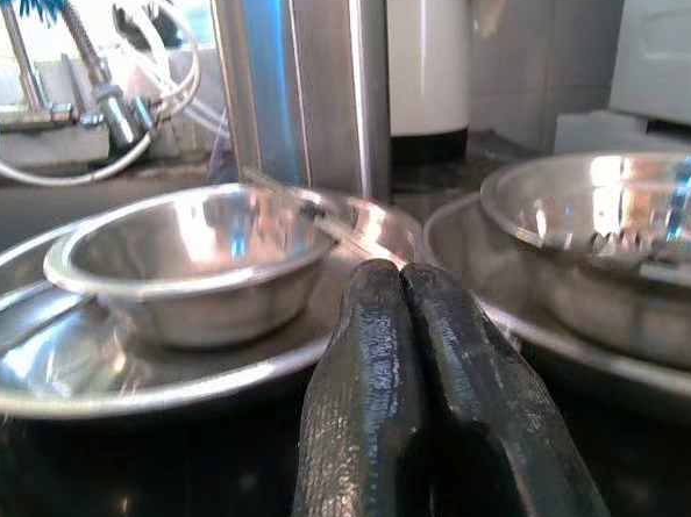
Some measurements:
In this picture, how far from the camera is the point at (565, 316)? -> ~174 mm
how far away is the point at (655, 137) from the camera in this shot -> ~407 mm
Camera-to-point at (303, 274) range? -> ~175 mm
